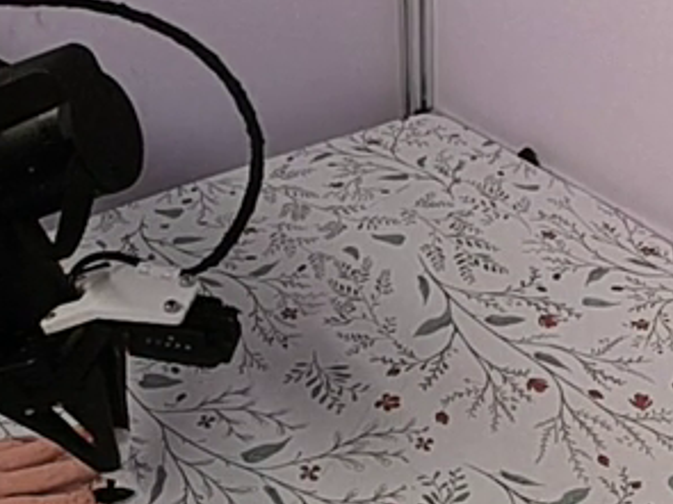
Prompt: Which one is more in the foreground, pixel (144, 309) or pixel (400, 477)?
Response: Pixel (144, 309).

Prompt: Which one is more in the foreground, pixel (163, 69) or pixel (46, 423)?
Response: Pixel (46, 423).

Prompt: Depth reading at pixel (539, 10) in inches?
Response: 29.7 inches.

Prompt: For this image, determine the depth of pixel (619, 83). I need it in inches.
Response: 27.3 inches.

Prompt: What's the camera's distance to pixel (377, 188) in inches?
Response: 30.6 inches.

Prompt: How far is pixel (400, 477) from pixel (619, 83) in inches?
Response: 17.4 inches.

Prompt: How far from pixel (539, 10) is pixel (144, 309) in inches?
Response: 22.1 inches.

